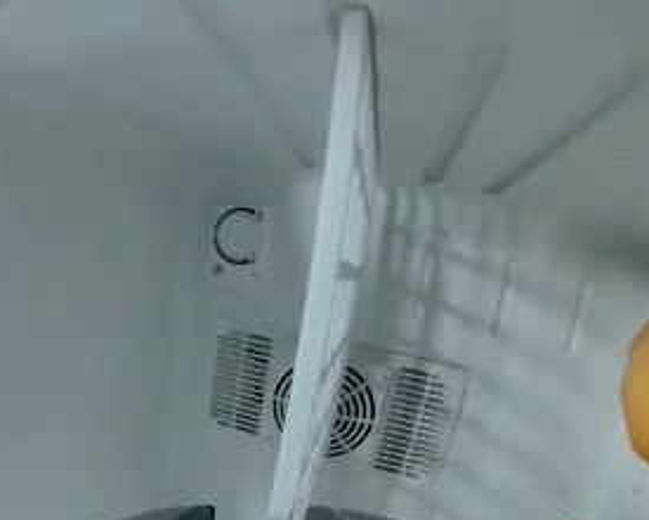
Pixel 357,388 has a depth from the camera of 266 mm.
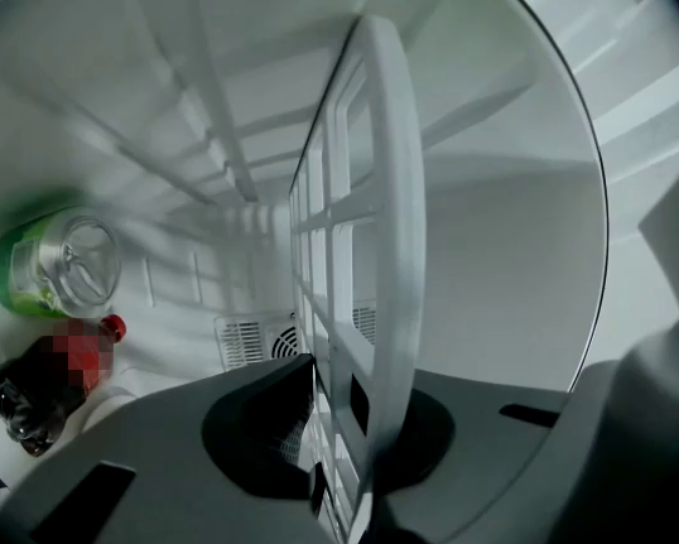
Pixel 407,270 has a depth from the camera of 39 mm.
